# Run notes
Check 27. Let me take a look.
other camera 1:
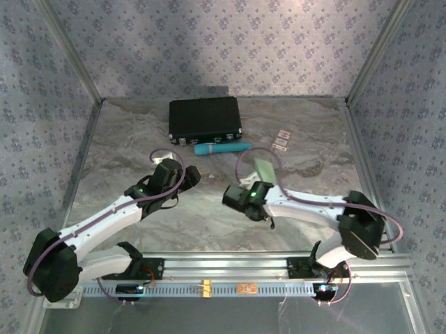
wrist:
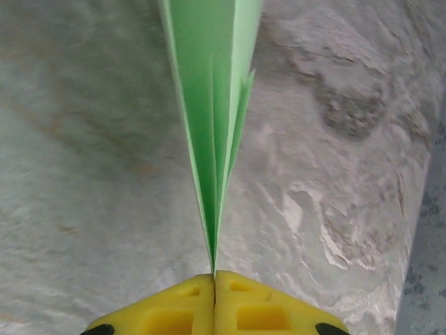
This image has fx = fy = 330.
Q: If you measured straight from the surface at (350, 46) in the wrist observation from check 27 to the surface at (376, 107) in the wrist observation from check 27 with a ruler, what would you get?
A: 71 mm
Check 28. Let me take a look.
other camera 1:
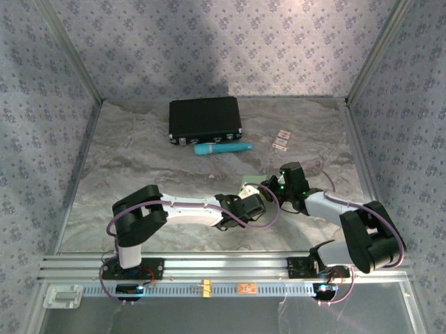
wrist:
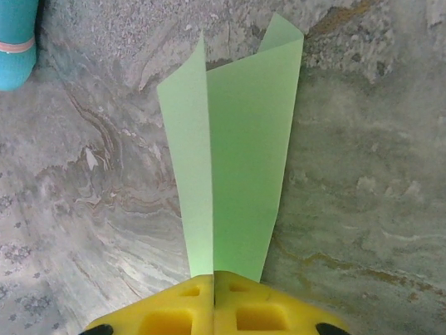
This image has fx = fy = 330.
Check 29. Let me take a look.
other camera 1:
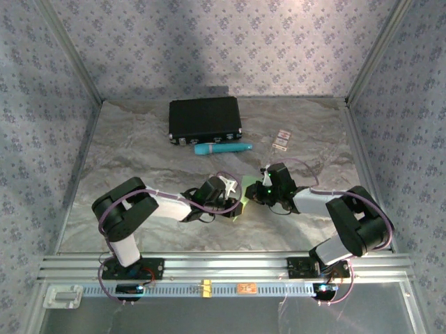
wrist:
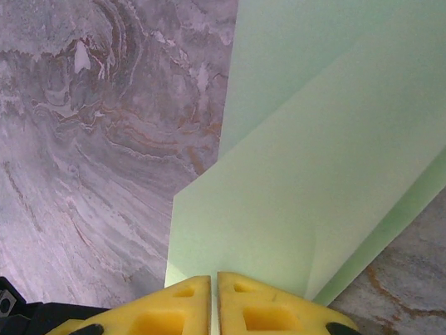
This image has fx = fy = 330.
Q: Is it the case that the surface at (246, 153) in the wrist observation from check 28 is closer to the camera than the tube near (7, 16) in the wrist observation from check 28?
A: yes
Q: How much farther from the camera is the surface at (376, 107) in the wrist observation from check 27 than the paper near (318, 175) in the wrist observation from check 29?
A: 247 mm
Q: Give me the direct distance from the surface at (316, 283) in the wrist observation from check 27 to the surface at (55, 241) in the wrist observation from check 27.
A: 221 mm
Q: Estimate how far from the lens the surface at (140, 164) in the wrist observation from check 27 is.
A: 184 mm
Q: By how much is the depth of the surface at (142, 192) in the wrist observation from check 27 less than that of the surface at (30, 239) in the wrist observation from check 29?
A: 113 mm
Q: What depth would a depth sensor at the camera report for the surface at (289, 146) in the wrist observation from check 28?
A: 106 mm
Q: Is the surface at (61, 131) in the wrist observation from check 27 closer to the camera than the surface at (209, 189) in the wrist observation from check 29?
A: no
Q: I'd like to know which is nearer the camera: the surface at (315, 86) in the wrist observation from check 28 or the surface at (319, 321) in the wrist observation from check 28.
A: the surface at (319, 321) in the wrist observation from check 28
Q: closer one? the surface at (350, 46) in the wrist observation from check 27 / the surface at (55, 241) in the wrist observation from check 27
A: the surface at (55, 241) in the wrist observation from check 27
